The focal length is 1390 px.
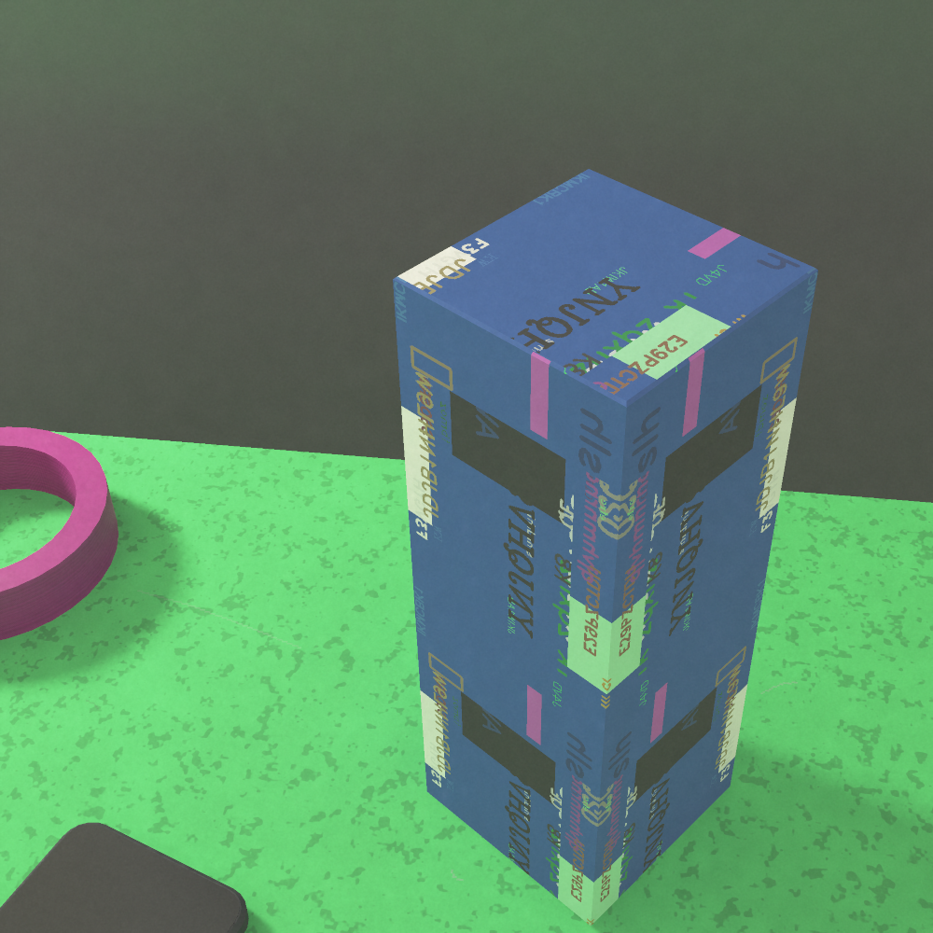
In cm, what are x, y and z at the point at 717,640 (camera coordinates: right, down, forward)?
(7.2, 5.0, 39.6)

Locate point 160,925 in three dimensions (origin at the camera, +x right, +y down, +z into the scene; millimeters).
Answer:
(-93, 140, 423)

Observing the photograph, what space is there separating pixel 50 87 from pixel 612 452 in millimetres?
551

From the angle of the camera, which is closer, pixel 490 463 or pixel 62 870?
pixel 490 463

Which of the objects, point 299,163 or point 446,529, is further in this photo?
point 299,163

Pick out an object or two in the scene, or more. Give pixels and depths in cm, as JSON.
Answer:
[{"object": "box", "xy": [592, 518], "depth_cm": 32.2}]

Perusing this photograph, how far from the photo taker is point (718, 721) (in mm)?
428

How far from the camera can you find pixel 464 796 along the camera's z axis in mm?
447

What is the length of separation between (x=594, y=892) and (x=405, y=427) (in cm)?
15.8

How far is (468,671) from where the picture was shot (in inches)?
15.87

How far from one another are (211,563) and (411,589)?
0.08 metres

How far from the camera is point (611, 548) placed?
0.32 m

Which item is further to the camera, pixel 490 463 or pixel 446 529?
pixel 446 529

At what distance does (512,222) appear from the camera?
1.147ft

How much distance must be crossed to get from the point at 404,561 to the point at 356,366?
313 millimetres

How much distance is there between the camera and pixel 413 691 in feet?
1.64

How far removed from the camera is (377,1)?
69.1 centimetres

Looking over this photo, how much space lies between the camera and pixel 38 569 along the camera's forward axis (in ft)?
1.70
